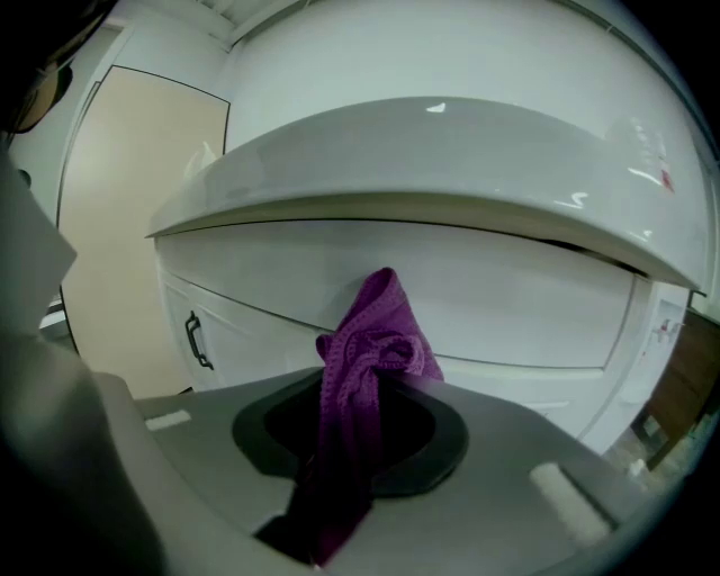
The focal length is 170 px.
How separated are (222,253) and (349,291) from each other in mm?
188

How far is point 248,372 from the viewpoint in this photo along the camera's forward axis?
226 millimetres

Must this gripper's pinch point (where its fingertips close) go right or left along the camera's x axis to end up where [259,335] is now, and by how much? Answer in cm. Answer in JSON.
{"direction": "left", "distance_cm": 12.0}

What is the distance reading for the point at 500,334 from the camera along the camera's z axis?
0.354ft

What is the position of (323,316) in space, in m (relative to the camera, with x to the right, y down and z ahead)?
(-0.033, 0.028, 0.153)

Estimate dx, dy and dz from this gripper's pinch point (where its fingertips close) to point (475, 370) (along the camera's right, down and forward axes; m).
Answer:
(0.105, 0.019, 0.013)

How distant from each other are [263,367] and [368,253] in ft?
0.692

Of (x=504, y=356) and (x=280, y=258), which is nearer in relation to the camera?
(x=504, y=356)

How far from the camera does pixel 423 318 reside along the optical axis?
0.410 feet

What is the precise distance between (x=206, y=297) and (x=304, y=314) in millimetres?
212

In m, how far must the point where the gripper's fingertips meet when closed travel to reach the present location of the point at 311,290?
0.077

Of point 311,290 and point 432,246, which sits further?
point 311,290

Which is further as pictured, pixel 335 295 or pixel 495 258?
pixel 335 295

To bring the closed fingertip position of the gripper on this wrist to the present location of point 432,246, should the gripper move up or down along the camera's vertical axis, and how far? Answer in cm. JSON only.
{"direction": "up", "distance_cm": 8.0}

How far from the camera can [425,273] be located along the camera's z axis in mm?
118

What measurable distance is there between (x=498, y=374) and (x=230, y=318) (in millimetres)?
323

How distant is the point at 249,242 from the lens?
0.168 metres

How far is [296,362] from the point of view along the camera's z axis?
180mm

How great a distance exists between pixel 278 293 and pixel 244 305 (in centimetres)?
6.9

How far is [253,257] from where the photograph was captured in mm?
169

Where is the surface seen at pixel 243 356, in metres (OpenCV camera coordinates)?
(-0.175, 0.106, 0.218)

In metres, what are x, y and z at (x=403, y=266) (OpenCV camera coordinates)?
(0.032, -0.015, 0.122)

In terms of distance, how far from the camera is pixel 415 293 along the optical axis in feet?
0.404

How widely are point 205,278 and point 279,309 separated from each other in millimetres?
173

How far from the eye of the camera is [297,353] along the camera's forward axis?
176 mm
